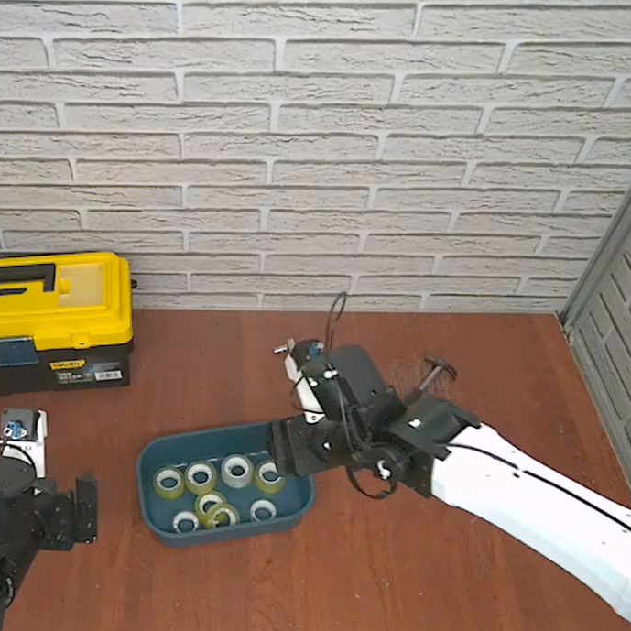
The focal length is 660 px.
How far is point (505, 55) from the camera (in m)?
0.905
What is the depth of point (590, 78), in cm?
92.9
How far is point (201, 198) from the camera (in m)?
1.087
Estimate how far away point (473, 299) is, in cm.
125.6
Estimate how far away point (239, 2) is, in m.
0.851
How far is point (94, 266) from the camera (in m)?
1.062
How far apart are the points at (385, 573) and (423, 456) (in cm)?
41.7
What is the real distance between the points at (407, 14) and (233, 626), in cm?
83.3
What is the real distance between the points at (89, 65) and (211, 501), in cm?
63.6
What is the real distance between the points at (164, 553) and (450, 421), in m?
0.495
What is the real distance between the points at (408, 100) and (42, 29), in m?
0.516
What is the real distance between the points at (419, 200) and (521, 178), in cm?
15.8
